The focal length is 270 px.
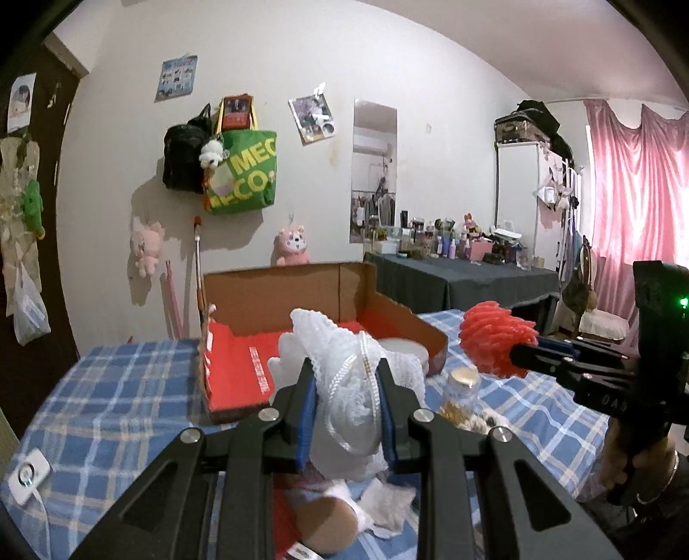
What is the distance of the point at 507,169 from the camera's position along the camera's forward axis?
5.453 ft

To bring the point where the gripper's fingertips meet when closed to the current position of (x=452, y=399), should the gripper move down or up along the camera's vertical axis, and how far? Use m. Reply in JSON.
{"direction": "down", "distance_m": 0.081}

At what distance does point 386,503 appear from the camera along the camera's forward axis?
184 mm

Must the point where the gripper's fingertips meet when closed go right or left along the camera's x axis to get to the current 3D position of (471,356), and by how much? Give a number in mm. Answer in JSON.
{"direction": "right", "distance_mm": 104}

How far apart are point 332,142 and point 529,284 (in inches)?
52.44

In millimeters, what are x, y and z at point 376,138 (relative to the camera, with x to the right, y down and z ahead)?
(184, -939, 1339)

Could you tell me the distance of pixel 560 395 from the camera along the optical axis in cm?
30.4

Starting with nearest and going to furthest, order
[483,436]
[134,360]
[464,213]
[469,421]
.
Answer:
1. [483,436]
2. [469,421]
3. [134,360]
4. [464,213]

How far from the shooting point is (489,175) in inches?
69.27

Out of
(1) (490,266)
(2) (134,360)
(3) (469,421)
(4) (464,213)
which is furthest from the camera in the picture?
(4) (464,213)

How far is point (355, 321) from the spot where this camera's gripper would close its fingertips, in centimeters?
48.0

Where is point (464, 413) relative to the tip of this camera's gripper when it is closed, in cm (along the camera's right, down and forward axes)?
(14.1, 10.0, 13.6)

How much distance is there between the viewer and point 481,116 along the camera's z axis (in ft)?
5.153

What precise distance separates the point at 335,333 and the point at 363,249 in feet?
4.663

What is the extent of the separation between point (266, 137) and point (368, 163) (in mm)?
626

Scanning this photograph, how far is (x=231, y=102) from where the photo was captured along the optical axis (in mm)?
904

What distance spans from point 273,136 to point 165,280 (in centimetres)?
87.8

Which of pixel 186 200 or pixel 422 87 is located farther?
pixel 422 87

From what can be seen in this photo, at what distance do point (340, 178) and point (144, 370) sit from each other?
129.8 centimetres

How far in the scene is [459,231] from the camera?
1.678 m

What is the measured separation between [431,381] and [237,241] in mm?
1155

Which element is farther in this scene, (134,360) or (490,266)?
(490,266)

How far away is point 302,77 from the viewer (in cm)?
105.9

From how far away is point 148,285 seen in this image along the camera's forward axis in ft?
3.554

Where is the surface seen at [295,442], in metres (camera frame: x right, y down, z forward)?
(-0.015, 0.043, 0.070)

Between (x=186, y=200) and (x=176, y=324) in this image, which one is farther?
(x=176, y=324)

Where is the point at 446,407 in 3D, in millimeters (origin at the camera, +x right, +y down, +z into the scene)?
(120, 128, 279)
